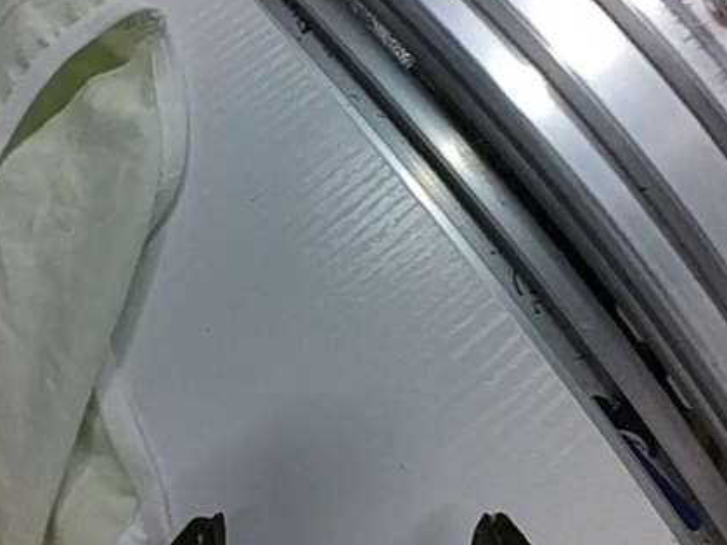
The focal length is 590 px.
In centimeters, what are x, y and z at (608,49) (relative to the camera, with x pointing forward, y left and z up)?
(13.5, -6.3, 5.7)

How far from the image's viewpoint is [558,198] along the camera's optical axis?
139 millimetres

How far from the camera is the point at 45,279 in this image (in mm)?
143

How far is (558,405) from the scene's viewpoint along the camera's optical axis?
139 mm

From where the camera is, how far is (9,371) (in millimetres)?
140

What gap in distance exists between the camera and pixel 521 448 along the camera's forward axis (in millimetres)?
138

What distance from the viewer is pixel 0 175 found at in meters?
0.146

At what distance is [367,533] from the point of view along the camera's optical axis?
13.6 centimetres

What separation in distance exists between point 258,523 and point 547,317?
0.088 m

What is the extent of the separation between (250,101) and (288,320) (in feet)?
0.189

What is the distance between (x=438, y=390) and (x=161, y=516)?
77 millimetres

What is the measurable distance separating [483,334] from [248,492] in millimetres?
70

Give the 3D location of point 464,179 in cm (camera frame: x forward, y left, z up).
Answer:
(14.4, -2.5, 2.3)

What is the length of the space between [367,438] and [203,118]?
9.1 cm

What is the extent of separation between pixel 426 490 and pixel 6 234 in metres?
0.132

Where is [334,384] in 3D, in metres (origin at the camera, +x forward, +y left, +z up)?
(0.140, 0.007, -0.027)

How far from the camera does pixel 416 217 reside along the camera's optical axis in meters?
0.144

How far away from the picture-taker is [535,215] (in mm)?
142
